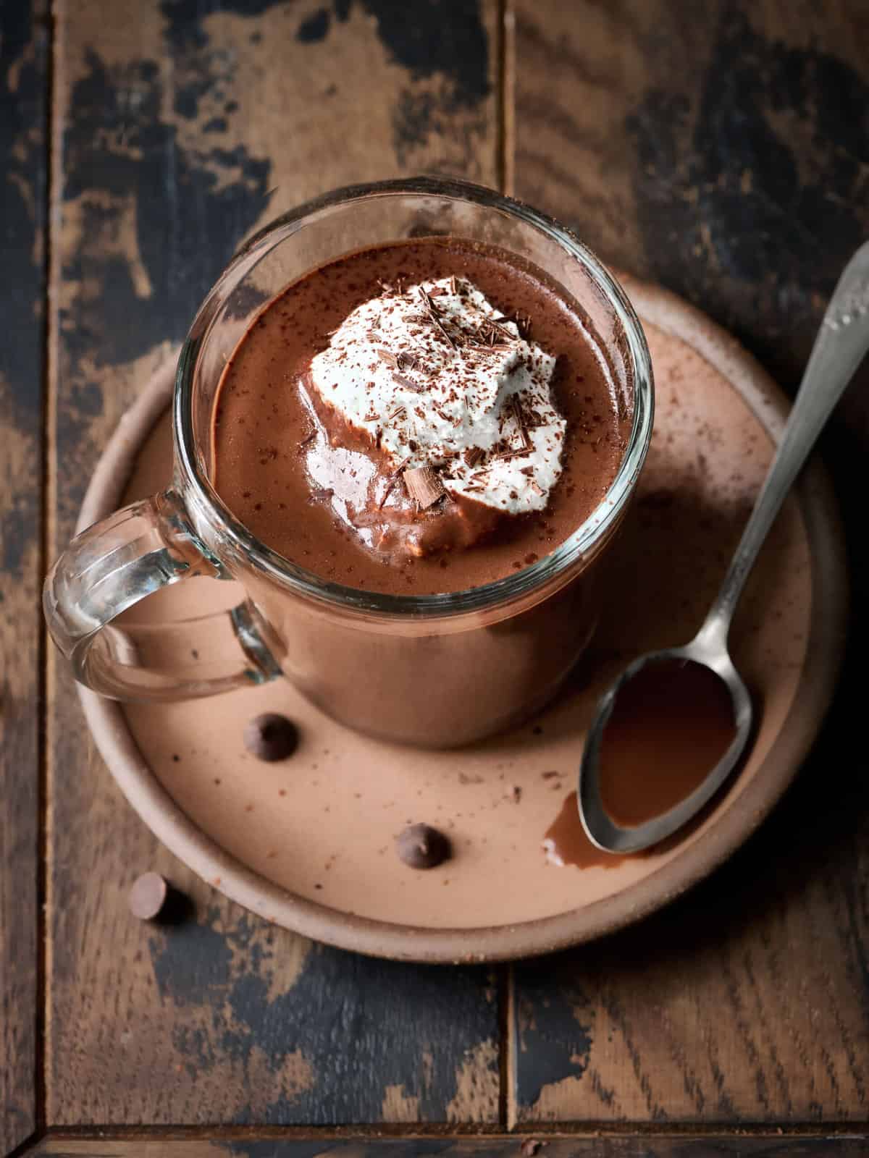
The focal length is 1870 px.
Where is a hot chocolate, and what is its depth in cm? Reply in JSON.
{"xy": [418, 418], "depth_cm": 33.8}
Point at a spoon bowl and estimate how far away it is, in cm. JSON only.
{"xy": [702, 791], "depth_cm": 39.2}
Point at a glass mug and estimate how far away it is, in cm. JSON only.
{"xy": [312, 614], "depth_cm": 34.6}
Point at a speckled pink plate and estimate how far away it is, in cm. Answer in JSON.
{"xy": [468, 791], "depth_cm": 39.7}
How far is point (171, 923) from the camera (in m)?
0.411
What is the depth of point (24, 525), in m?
0.435
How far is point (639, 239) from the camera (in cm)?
45.2
